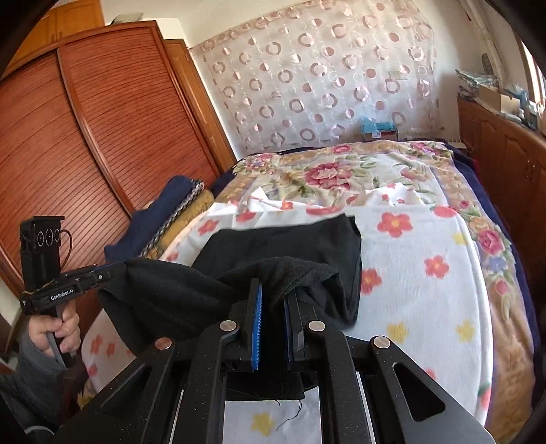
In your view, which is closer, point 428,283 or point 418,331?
point 418,331

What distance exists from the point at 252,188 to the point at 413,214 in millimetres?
950

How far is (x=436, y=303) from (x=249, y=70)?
2205 millimetres

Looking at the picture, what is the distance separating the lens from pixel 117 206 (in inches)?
32.73

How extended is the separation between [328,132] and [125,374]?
6.850ft

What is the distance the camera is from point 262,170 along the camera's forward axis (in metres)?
1.280

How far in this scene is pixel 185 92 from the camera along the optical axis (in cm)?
108.5

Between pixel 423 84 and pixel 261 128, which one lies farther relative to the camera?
pixel 261 128

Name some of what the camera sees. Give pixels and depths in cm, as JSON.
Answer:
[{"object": "black fleece garment", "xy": [293, 246], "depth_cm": 29.1}, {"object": "flower-print bed sheet", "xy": [426, 273], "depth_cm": 19.0}]

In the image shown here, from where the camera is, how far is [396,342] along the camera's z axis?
0.152 m

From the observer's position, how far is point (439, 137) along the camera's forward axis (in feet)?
4.265

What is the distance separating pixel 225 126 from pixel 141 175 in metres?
1.514

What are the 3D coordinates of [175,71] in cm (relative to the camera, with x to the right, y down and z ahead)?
(-62.9, -106.2, 97.4)

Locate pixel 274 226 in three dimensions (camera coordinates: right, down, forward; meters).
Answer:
(0.005, -0.013, 0.360)

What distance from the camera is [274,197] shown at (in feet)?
3.260

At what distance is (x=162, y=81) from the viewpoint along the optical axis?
0.917 m

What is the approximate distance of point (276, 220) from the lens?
15.11 inches

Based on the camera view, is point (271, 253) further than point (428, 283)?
Yes
